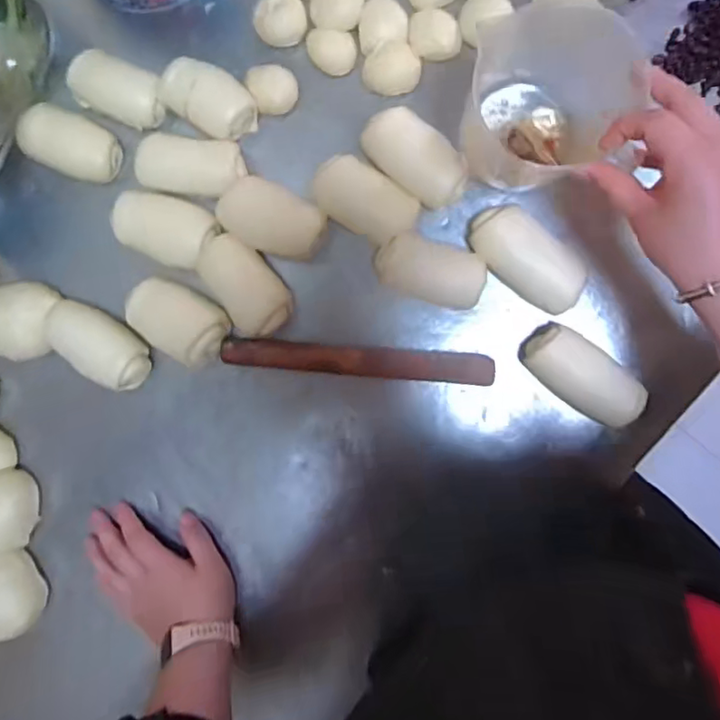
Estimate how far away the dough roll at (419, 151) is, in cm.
52.6
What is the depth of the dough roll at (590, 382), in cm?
50.0
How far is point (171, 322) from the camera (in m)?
0.515
